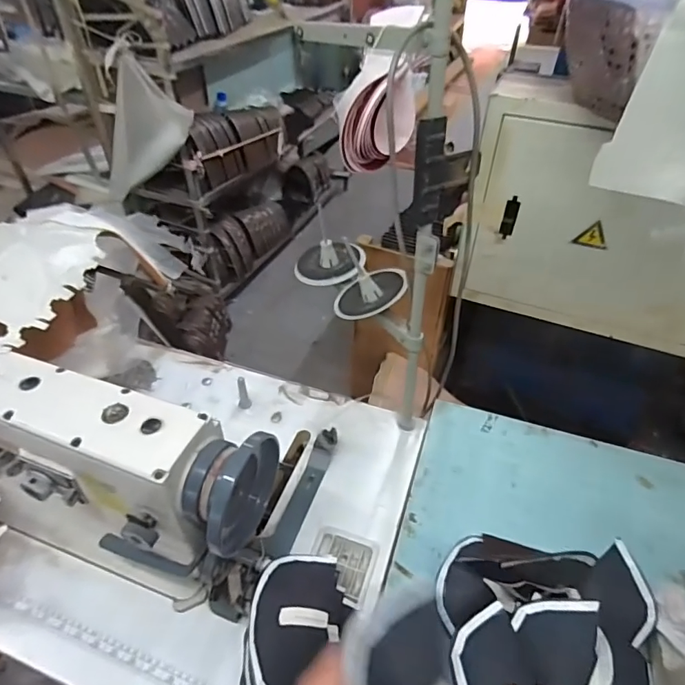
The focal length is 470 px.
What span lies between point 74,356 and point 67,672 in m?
0.498

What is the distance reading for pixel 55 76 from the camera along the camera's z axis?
1.530 metres

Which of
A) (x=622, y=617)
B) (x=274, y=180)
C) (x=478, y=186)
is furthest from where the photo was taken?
(x=274, y=180)

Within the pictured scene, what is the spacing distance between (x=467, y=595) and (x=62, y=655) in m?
0.488

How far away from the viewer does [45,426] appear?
0.511 m

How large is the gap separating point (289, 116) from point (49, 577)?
6.960 feet

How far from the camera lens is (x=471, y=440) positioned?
30.94 inches

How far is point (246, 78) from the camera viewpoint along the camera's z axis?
2.403 m

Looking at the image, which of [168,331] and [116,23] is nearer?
[168,331]

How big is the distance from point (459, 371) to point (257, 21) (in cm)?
150.6

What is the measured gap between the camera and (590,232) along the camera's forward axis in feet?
2.551

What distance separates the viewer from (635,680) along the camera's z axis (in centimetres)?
48.4

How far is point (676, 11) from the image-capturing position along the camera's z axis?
0.453m

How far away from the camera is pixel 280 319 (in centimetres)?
202.0

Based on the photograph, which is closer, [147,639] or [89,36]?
[147,639]

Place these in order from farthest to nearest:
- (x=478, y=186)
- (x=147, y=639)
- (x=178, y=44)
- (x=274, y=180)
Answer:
1. (x=274, y=180)
2. (x=178, y=44)
3. (x=478, y=186)
4. (x=147, y=639)

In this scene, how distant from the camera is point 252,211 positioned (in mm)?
2186

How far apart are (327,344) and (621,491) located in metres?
1.359

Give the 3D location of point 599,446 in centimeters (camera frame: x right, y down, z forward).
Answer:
(42.5, 17.1, 77.3)

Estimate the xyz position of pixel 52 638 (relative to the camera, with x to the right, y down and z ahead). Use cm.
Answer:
(-34.8, 35.5, 56.2)

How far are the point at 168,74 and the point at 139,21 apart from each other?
0.457 feet

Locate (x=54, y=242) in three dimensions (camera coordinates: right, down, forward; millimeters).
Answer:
(-440, -154, 717)
